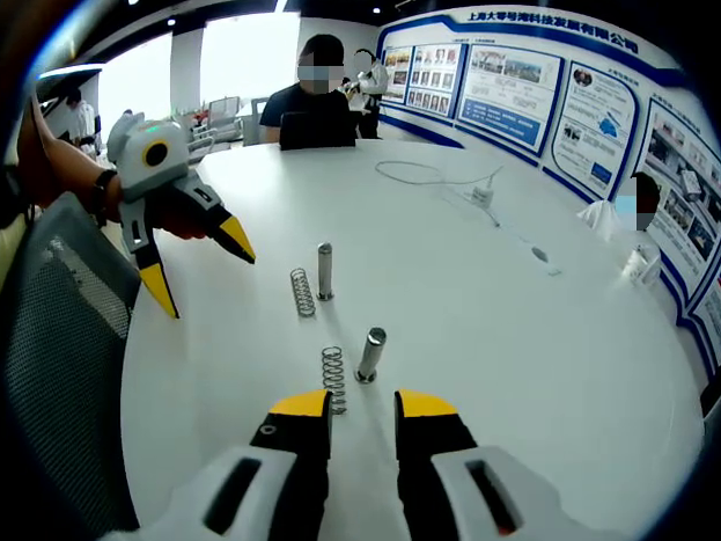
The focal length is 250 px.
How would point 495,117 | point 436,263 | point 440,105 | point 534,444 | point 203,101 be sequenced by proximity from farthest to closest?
point 203,101, point 440,105, point 495,117, point 436,263, point 534,444

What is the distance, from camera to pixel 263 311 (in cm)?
21.0

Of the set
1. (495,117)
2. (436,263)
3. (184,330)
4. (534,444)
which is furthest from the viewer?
(495,117)

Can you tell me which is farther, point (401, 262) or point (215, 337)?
point (401, 262)

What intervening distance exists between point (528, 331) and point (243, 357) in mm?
286

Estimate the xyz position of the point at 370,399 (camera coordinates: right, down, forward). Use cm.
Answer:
(0.7, 9.4, 16.1)

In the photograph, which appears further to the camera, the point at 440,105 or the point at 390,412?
the point at 440,105

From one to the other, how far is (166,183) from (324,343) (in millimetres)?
210

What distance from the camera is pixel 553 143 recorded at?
135.4 cm

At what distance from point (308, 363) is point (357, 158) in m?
0.55

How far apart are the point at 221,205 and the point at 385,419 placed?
22.9 centimetres

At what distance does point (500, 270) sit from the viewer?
29.5 centimetres

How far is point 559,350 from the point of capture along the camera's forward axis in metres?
0.20

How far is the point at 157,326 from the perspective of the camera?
175 mm

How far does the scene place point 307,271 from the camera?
10.01 inches

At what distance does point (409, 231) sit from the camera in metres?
0.34

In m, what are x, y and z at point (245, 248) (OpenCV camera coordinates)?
(-0.101, -0.020, 0.199)

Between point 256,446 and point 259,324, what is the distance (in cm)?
14.7

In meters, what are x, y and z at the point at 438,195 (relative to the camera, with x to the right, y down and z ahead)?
(0.155, -0.152, 0.457)

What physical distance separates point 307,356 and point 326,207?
24.4 centimetres

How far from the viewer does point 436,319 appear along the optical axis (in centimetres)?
22.4

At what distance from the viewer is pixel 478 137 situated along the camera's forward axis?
2137 millimetres

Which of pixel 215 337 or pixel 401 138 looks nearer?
pixel 215 337
